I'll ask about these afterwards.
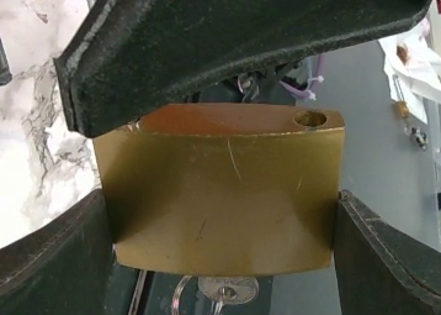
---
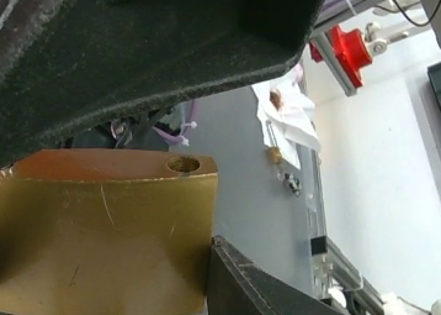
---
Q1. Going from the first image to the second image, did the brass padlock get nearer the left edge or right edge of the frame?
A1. Left edge

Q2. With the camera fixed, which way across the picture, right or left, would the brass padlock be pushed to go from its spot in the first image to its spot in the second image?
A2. Left

